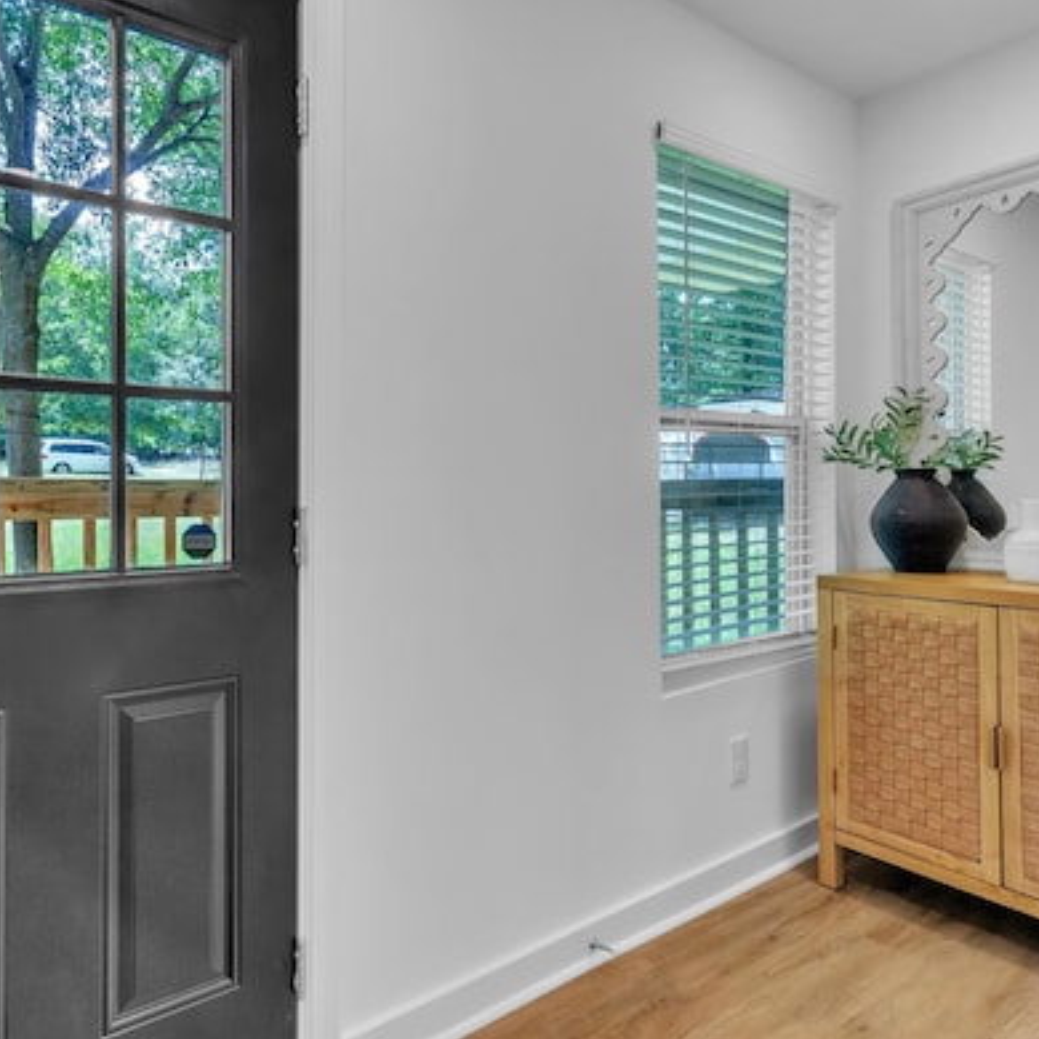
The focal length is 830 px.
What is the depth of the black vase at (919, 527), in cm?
244.5
